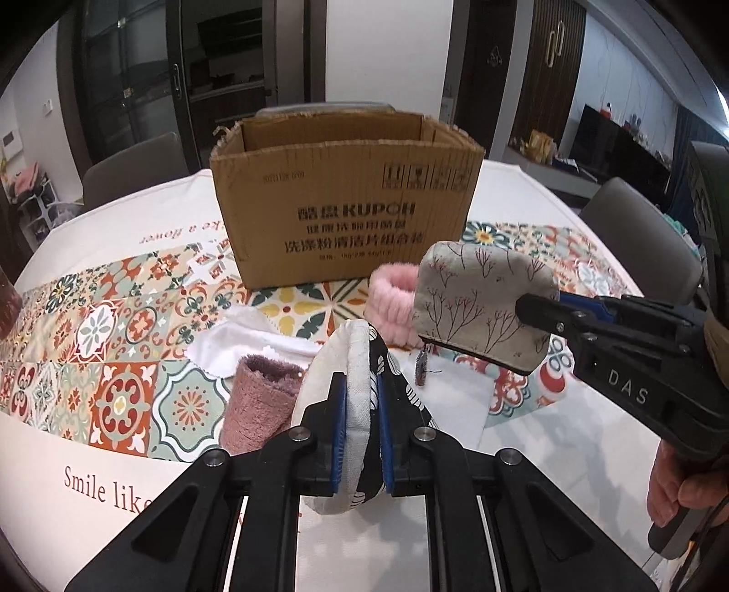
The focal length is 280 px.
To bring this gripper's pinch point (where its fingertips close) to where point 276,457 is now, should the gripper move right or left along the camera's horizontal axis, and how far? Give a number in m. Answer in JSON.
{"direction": "left", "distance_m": 0.022}

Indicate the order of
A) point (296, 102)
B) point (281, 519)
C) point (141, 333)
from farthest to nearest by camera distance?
point (296, 102)
point (141, 333)
point (281, 519)

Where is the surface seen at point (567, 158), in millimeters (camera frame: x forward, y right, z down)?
(1975, 2114, -1551)

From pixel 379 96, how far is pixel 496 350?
138.9 cm

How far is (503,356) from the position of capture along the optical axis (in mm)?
175

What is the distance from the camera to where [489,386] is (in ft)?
0.73

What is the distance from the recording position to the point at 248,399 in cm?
16.3

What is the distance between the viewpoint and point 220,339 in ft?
0.77

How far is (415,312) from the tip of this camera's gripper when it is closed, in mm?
82

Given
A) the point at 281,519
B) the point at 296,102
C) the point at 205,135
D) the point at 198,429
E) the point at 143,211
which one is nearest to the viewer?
the point at 281,519

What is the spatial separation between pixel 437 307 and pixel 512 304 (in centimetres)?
5.2

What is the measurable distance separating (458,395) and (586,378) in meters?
0.14

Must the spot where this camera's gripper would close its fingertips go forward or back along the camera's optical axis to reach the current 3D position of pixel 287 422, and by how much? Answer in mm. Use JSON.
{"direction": "forward", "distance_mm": 49}

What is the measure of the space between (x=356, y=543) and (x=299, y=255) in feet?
0.81

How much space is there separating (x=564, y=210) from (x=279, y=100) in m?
1.48

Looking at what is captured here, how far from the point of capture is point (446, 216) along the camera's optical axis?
0.25 meters

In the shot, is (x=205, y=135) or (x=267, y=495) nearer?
(x=267, y=495)

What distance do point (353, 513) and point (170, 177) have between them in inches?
29.98

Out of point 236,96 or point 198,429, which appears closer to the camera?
point 198,429

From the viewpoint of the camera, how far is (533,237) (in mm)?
386

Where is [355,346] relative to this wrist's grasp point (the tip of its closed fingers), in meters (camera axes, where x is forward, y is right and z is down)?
(-0.006, -0.003, -0.018)

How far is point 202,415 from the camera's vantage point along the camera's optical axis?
7.79 inches

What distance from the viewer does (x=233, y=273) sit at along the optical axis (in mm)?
304

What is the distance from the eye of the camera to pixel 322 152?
7.17 inches

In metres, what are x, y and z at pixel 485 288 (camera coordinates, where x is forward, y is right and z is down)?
(0.160, 0.076, -0.013)

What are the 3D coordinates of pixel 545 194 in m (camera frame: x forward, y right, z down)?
(0.517, 0.434, -0.273)
